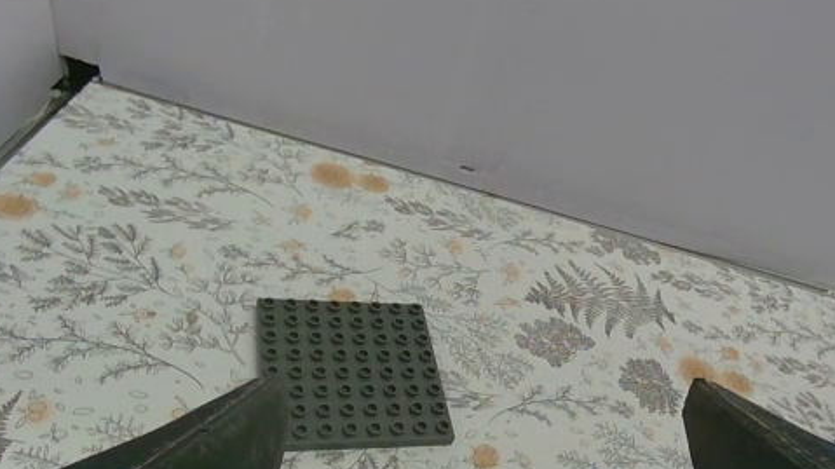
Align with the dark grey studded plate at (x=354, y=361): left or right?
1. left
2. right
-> 1.
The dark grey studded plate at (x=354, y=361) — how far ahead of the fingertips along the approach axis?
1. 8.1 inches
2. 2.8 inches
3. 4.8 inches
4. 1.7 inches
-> 1.
